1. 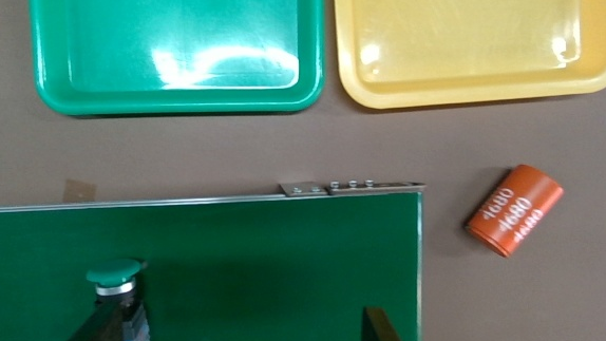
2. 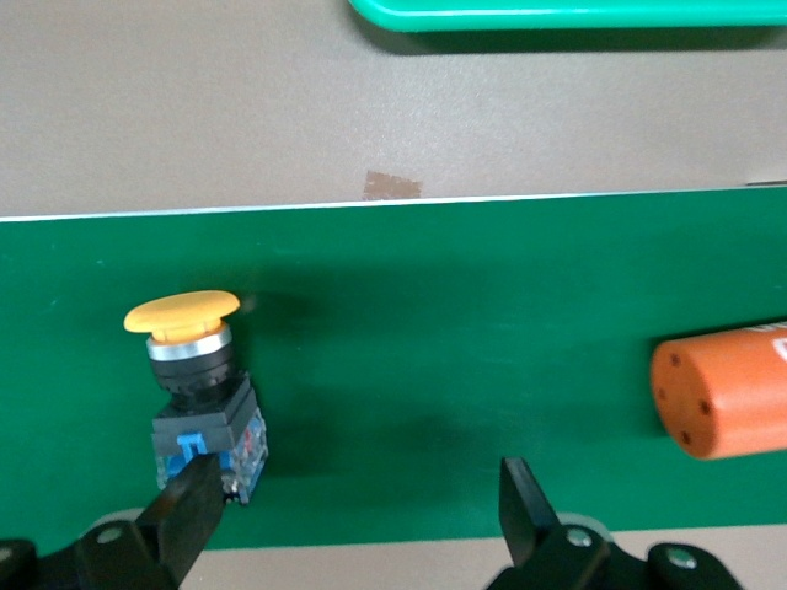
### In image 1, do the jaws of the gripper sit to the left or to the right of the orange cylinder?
left

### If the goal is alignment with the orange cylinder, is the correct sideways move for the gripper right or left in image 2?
right

